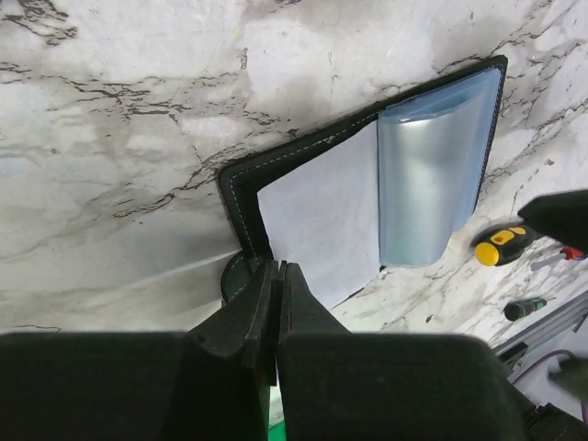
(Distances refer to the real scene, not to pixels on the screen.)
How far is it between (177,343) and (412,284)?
0.817 ft

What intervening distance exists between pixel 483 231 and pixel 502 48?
0.14 m

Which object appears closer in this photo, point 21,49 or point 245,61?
point 21,49

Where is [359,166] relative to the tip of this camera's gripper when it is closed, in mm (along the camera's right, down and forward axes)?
(35, -45, 15)

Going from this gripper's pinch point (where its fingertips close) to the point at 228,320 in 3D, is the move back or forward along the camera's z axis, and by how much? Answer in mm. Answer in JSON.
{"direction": "back", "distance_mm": 64}

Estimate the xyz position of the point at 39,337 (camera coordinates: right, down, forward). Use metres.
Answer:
(-0.024, 0.011, 0.033)

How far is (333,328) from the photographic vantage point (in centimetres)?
7.9

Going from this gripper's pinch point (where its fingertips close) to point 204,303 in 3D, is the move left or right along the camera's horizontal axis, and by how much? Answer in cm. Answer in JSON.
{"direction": "left", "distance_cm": 3.6}

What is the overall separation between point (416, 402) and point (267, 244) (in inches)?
5.04

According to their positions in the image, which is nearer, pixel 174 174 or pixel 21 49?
pixel 21 49

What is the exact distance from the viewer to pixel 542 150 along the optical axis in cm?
26.3

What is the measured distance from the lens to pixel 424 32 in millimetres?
153

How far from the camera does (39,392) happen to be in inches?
1.18

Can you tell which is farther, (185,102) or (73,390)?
(185,102)

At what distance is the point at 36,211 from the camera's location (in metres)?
0.11

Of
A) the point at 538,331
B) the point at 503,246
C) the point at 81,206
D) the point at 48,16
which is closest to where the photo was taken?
the point at 48,16

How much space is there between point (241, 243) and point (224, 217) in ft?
0.05

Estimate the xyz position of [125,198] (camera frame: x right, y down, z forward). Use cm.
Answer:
(-5.9, -0.9, 12.3)

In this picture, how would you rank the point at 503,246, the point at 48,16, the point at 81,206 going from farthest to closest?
the point at 503,246 → the point at 81,206 → the point at 48,16

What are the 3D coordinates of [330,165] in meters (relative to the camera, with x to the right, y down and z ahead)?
(0.014, -0.025, 0.153)

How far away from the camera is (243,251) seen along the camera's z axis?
159 mm

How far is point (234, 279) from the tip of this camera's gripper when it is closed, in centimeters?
2.6

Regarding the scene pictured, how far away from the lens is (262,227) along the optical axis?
0.491ft

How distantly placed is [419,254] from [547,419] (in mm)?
397

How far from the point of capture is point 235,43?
11.6cm

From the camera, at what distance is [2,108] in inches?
3.72

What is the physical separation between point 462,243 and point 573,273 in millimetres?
339
